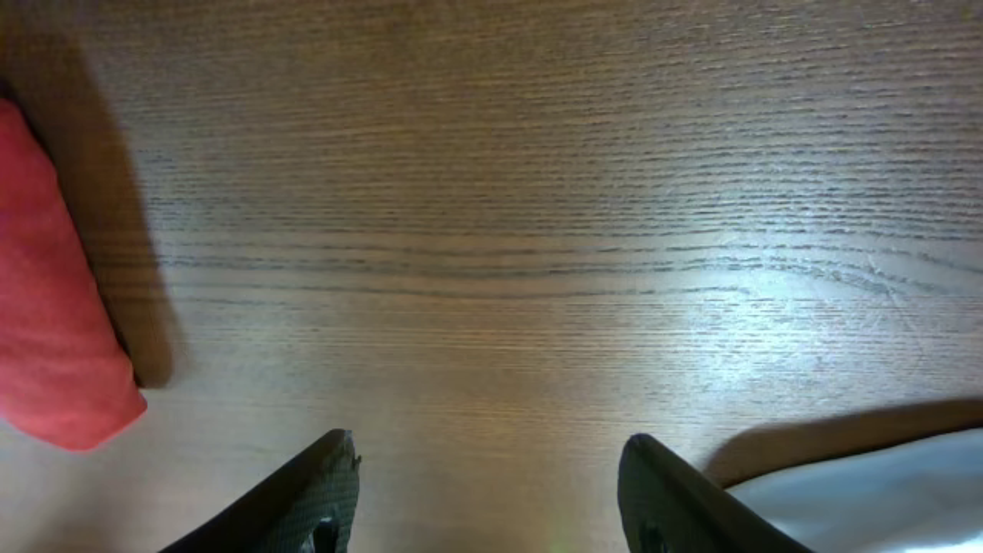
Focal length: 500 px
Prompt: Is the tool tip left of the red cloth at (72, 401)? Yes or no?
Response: no

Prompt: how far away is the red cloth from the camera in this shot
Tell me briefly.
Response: Somewhere near 0.230 meters.

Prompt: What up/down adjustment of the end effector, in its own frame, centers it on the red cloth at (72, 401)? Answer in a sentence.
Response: It's 0.079 meters down in the gripper's frame.

